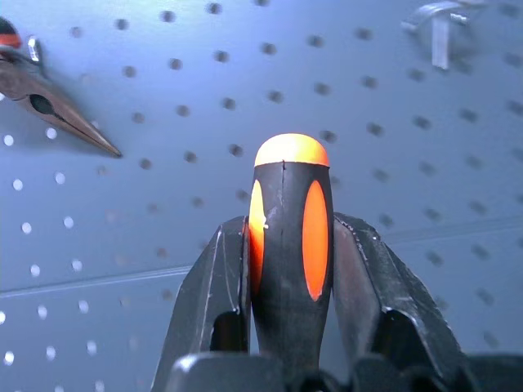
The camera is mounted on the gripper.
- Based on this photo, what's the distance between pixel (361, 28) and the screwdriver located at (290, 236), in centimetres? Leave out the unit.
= 12.8
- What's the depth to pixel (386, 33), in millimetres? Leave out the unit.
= 157
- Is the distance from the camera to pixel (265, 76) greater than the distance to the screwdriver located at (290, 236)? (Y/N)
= Y
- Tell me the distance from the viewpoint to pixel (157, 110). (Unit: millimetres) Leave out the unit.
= 168
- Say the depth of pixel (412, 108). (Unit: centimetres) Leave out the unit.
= 16.0
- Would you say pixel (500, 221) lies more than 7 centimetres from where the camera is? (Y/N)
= Y
